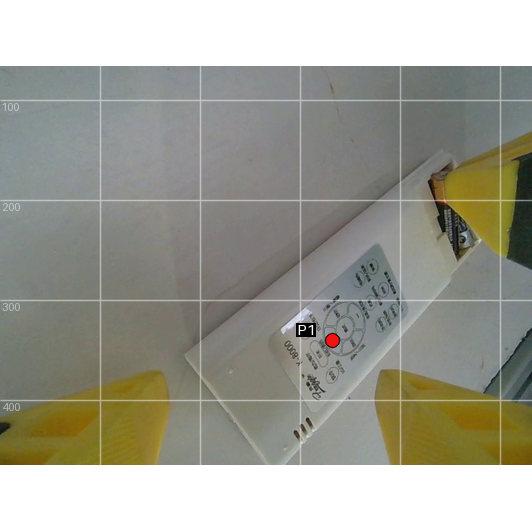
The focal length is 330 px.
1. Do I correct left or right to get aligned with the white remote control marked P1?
Relative to the end effector, the white remote control marked P1 falls on the right.
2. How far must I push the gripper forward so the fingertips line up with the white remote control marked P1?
To be level with the white remote control marked P1, the gripper must still advance 1.1 inches.
